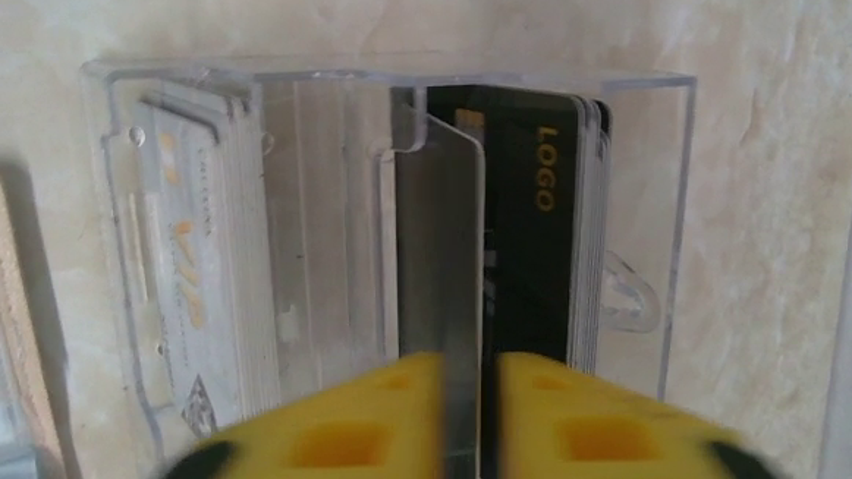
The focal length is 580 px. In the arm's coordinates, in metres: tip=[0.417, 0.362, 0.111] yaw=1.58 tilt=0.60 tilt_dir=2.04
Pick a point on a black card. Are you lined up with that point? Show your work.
Black card: pixel (543, 230)
Going straight down, the gripper lands at: (377, 294)
Offset right in the picture ~ 0.018 m
Offset up in the picture ~ 0.021 m
Picture right, in the arm's axes = (cos(yaw), sin(yaw)) = (cos(1.58), sin(1.58)) = (-0.009, 1.000)
Picture up, in the arm's axes = (-sin(yaw), cos(yaw)) = (-1.000, -0.009)
Move = offset right * picture right + offset up * picture up = 0.018 * (-0.009, 1.000) + 0.021 * (-1.000, -0.009) = (-0.021, 0.018) m
Target = tip + move = (0.417, 0.362) + (-0.021, 0.018) = (0.396, 0.380) m
Length of the move = sqrt((-0.021)**2 + 0.018**2) = 0.028 m
Lined up (within 0.02 m)? 0.028 >= 0.02, so no
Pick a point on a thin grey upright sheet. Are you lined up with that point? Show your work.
Thin grey upright sheet: pixel (442, 246)
Going straight down, the gripper lands at: (377, 294)
Offset right in the picture ~ 0.005 m
Offset up in the picture ~ 0.016 m
Picture right, in the arm's axes = (cos(yaw), sin(yaw)) = (cos(1.58), sin(1.58)) = (-0.009, 1.000)
Picture up, in the arm's axes = (-sin(yaw), cos(yaw)) = (-1.000, -0.009)
Move = offset right * picture right + offset up * picture up = 0.005 * (-0.009, 1.000) + 0.016 * (-1.000, -0.009) = (-0.016, 0.005) m
Target = tip + move = (0.417, 0.362) + (-0.016, 0.005) = (0.401, 0.367) m
Length of the move = sqrt((-0.016)**2 + 0.005**2) = 0.017 m
Lined up (within 0.02 m)? 0.017 < 0.02, so yes
